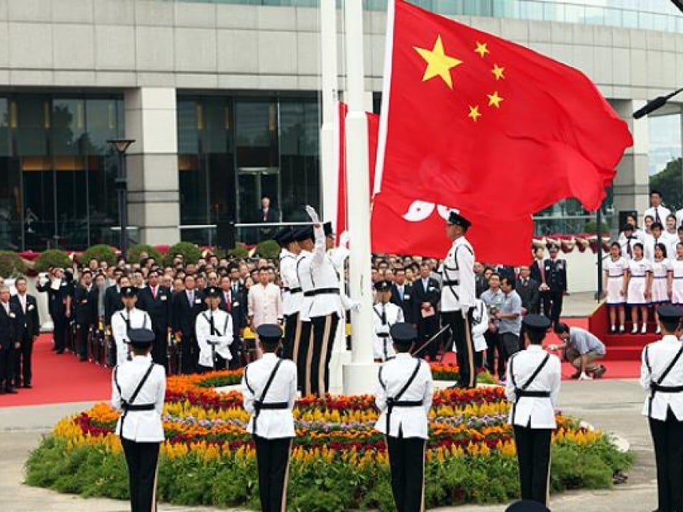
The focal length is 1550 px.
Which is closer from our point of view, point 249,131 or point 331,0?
point 331,0

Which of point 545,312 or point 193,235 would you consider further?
point 193,235

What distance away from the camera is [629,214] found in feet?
113

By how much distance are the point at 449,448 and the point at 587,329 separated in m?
17.0

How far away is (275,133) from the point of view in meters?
46.4

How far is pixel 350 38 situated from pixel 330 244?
9.38ft

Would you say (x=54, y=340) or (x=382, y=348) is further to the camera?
(x=54, y=340)

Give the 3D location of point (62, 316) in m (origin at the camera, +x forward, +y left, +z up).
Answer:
(31.79, 5.74, -1.25)

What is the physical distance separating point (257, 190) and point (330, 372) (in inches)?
1075

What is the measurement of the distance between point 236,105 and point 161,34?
426 centimetres

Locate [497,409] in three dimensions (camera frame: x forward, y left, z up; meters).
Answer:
(16.16, -1.63, -1.61)

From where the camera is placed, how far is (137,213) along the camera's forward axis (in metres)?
42.6

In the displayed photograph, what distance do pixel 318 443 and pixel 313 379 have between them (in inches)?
100

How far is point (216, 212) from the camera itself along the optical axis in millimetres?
45155

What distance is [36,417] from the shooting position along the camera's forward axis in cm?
2154

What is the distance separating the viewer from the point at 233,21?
4347 cm

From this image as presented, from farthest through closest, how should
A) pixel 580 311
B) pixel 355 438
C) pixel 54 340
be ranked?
1. pixel 580 311
2. pixel 54 340
3. pixel 355 438

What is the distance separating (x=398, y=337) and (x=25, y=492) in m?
4.70

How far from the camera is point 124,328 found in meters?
23.4

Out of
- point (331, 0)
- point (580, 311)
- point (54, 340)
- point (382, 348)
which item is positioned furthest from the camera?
point (580, 311)

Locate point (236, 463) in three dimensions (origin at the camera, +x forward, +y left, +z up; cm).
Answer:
(1455, 99, -195)

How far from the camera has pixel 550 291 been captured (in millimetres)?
33419

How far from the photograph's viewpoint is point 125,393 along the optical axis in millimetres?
12726
